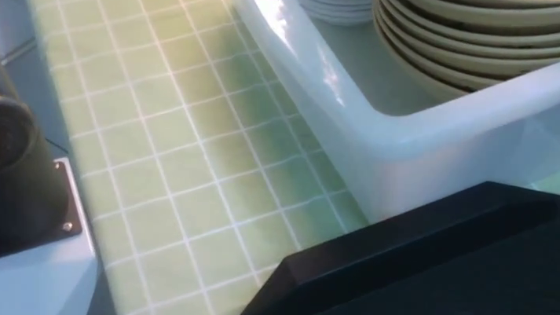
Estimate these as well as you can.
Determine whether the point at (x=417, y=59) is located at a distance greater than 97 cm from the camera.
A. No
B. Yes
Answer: A
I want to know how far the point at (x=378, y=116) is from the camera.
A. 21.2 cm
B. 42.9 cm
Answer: B
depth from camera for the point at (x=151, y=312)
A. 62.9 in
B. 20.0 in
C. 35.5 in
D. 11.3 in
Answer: B
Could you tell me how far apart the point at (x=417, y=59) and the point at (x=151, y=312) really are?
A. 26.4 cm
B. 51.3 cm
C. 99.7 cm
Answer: A
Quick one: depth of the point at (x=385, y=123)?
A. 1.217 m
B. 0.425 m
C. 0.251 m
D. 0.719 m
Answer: B
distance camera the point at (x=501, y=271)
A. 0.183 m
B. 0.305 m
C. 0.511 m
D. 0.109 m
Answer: C
